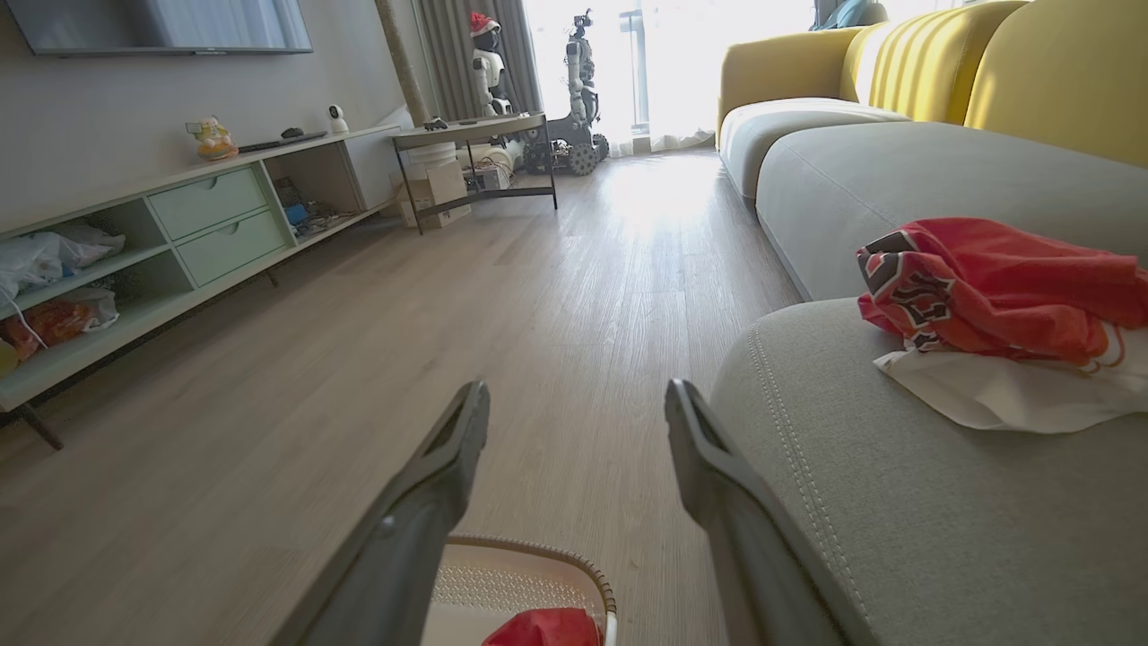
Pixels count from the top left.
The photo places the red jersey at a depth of 27.6 cm.
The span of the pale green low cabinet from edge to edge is 14.9 cm.
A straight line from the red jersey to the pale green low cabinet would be 186.0 cm long.
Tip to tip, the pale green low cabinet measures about 35.1 cm.
